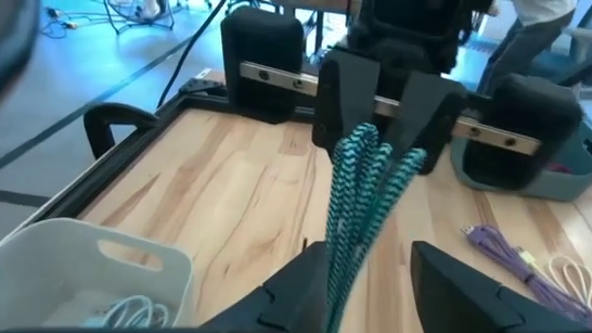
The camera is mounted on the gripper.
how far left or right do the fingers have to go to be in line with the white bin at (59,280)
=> Left 24.9 centimeters
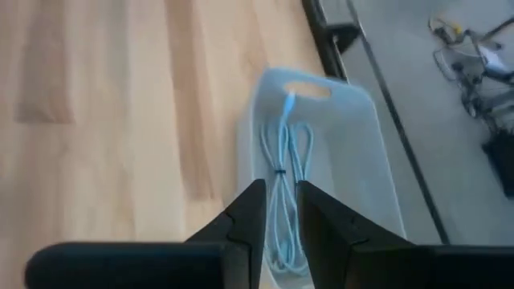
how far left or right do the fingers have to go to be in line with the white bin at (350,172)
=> Right 9.9 centimeters
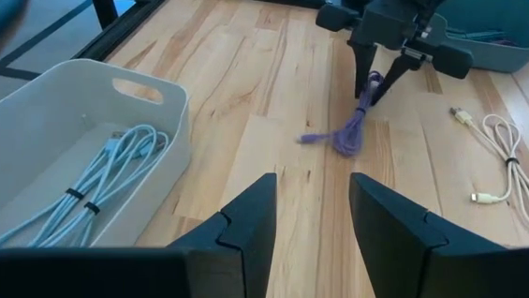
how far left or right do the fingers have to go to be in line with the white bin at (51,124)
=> Left 24.3 centimeters
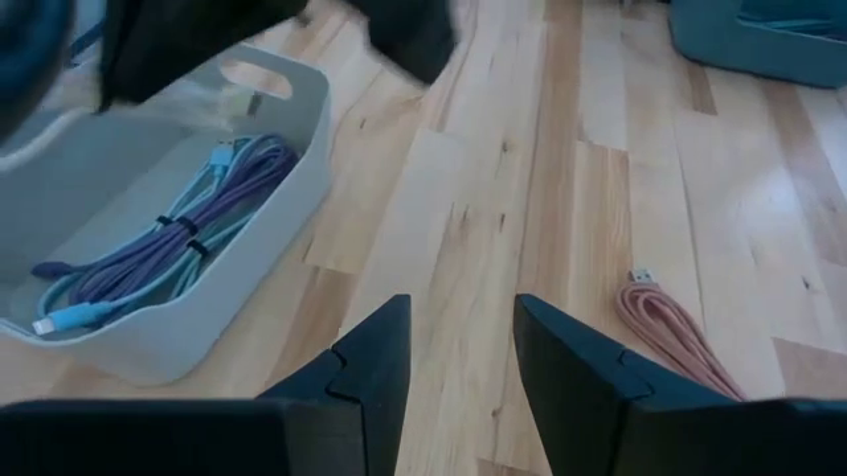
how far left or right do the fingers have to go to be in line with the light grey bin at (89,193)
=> Left 23.1 centimeters
